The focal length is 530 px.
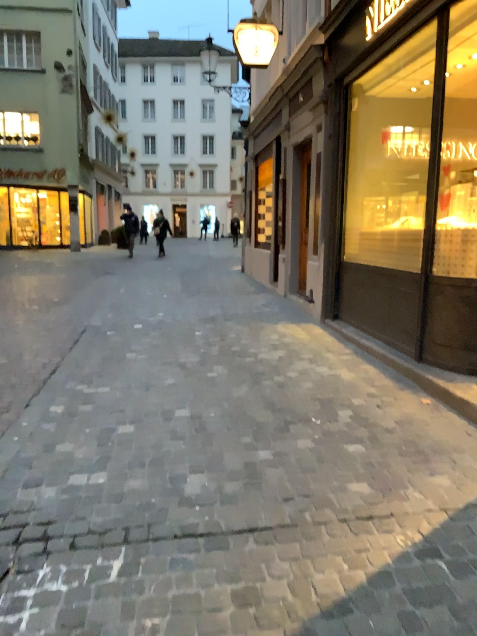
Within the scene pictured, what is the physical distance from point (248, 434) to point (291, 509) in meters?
0.85

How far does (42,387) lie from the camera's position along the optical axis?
408cm

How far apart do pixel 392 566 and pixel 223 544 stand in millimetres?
631

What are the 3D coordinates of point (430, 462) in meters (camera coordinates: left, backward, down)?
(-0.99, -2.74, 0.78)

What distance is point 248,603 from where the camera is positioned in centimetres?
173

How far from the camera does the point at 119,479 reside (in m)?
2.61

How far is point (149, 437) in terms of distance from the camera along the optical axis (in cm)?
312

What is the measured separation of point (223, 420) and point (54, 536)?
1.41 metres

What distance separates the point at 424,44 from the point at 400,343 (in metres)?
2.50

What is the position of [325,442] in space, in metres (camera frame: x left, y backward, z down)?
(-0.50, -3.01, 0.74)

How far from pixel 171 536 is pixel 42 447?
49.2 inches

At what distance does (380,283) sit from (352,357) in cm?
75

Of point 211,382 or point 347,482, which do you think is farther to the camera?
point 211,382

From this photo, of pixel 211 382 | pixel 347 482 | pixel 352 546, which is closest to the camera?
pixel 352 546

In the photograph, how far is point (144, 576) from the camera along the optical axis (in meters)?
1.88

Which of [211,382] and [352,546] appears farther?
[211,382]

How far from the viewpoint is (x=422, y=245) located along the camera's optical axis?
4.44m

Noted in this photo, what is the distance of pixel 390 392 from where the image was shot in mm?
3869

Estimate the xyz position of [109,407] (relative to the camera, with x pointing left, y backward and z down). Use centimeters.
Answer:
(87, -362, 66)

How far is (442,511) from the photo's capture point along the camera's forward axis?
2.28m

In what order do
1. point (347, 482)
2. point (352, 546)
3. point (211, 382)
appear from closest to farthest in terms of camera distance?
1. point (352, 546)
2. point (347, 482)
3. point (211, 382)

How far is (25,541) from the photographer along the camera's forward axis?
2.12 meters
